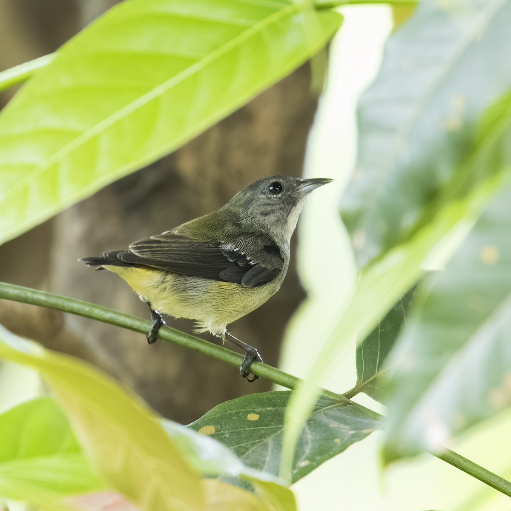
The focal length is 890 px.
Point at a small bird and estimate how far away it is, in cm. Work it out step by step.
Pixel: (216, 259)
Opposite edges: (147, 302), (331, 179)
Size in the image = √((331 − 147)² + (302 − 179)²) = 221 px
True size ≈ 7.1 cm
Depth = focal length × true size ÷ size in the image = 890 × 7.1 ÷ 221 = 28.6 cm
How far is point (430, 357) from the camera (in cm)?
12.0
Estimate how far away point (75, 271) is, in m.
0.34
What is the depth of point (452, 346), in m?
0.12
